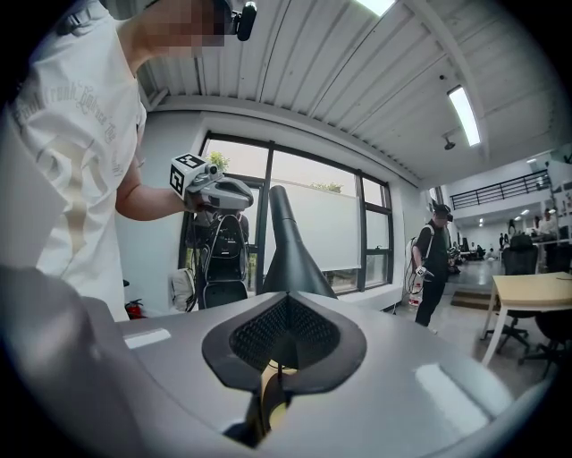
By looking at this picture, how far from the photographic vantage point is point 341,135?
5.890 ft

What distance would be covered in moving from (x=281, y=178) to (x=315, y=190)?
21.79 inches

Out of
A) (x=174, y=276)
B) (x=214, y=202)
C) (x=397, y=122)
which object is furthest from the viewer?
(x=397, y=122)

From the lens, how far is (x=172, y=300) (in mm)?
1005

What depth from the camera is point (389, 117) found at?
4.446 feet

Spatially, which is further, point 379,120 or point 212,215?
point 379,120

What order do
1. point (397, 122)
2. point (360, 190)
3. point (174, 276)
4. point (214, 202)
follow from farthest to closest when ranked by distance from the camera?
point (360, 190) → point (397, 122) → point (174, 276) → point (214, 202)

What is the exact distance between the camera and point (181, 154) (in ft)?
3.830

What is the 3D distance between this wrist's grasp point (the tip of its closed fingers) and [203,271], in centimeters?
93.2

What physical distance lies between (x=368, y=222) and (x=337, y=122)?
1.783m

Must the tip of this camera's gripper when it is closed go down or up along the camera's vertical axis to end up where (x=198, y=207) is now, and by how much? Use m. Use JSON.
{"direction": "up", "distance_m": 0.088}

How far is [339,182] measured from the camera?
223.4 cm

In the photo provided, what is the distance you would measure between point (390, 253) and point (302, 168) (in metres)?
2.419

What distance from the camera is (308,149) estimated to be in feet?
6.487

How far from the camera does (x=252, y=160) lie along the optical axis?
5.788 feet

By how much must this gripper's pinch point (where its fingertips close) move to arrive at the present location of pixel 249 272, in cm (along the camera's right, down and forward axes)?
(-46.3, 52.9, 148.0)

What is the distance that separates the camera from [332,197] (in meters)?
2.118

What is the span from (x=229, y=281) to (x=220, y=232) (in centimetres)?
35.5

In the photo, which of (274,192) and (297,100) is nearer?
(274,192)

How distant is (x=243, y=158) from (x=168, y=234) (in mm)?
1340

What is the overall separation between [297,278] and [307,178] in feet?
6.797

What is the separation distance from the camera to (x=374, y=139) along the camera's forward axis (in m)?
1.871

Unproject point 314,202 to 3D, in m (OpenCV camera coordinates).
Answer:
(0.398, -0.345, 1.998)

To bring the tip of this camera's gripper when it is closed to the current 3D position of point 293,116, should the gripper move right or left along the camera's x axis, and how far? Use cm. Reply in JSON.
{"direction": "right", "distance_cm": 8.6}

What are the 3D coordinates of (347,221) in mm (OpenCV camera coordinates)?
(998, -68, 2156)

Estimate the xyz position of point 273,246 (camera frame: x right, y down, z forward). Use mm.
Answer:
(-189, 270, 1711)

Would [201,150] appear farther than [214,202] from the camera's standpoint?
Yes
